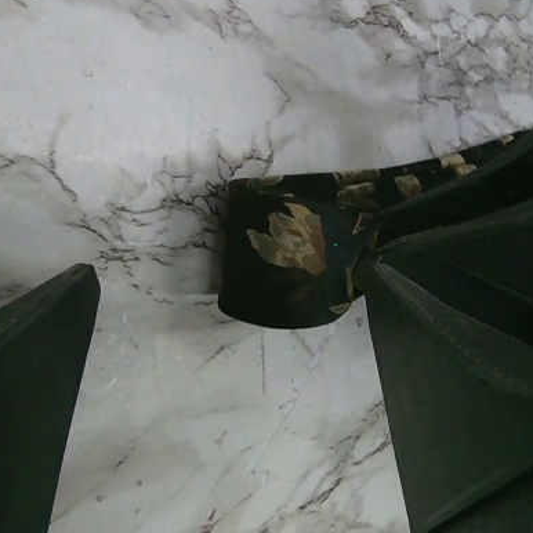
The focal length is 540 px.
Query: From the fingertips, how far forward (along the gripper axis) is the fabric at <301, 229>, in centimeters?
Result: 2.9
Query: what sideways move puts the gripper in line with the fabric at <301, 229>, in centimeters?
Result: 2.2 right
